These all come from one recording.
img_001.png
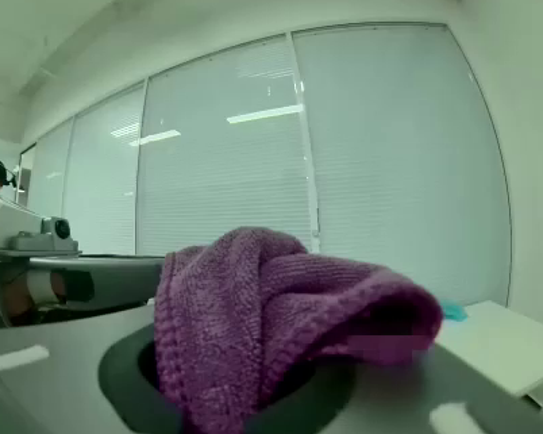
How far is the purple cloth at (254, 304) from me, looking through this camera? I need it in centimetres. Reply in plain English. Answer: Roughly 6.9 cm from the viewpoint.
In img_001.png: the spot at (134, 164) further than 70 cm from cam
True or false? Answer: True
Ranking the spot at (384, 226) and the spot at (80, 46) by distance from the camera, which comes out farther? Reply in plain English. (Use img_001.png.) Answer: The spot at (80, 46) is deeper.
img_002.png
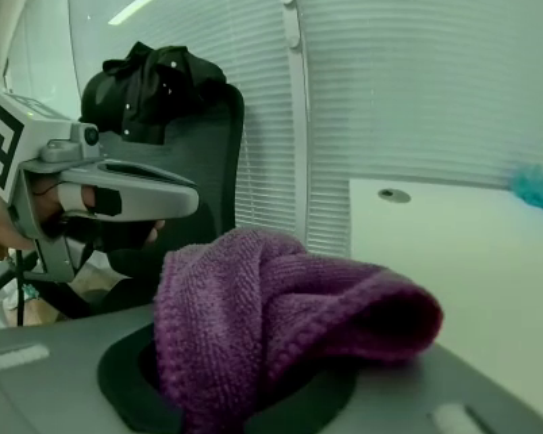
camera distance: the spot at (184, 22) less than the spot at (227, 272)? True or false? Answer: False
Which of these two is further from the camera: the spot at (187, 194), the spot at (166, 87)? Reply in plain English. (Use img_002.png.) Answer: The spot at (166, 87), I'd say.
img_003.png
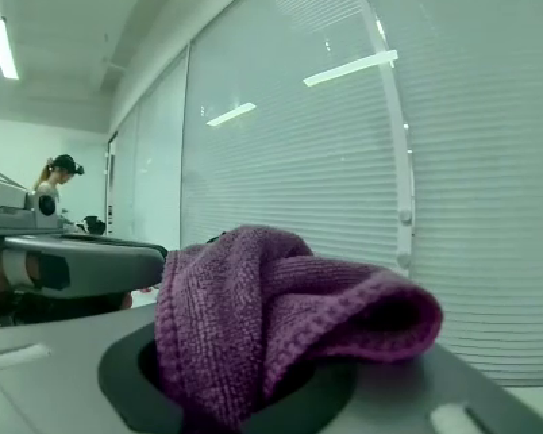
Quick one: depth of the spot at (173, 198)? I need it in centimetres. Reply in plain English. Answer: The spot at (173, 198) sits about 126.4 cm away.
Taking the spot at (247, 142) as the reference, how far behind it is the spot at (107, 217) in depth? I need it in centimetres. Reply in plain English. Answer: 207.5 cm, approximately.
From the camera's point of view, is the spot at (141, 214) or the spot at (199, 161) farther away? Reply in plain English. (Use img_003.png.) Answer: The spot at (141, 214) sits farther back.
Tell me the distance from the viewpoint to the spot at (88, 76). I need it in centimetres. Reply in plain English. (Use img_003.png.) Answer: Somewhere near 212.7 cm.
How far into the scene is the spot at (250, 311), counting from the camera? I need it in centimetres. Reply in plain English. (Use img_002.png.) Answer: Roughly 6.6 cm from the viewpoint.
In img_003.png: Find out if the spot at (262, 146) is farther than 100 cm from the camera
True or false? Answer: False
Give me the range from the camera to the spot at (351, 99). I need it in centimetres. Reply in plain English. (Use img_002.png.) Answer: About 43.0 cm from the camera.
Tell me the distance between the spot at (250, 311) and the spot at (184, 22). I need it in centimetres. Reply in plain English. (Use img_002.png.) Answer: About 74.1 cm apart.
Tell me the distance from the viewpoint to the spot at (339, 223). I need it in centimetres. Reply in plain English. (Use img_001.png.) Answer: Estimated at 99.2 cm.
